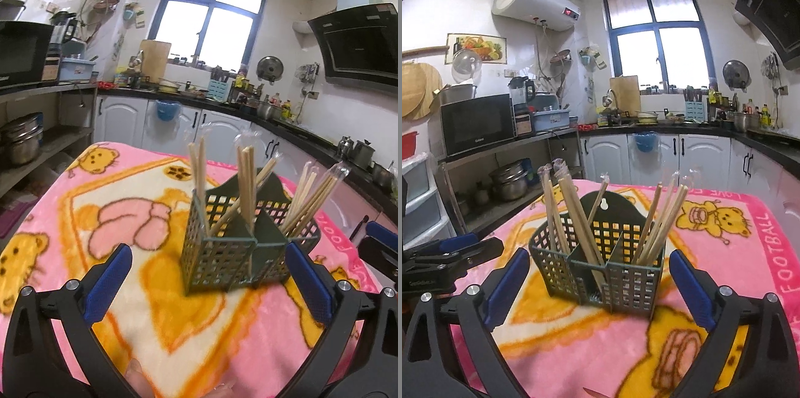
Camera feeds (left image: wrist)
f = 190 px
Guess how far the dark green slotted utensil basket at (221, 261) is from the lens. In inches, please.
8.1 inches
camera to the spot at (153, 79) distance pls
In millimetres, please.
1533 millimetres
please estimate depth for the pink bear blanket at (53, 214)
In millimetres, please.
276 millimetres
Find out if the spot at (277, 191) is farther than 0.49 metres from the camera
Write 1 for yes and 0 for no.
0
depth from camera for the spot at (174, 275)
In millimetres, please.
255 millimetres
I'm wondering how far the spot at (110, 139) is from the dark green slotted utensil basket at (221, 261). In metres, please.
1.464 metres
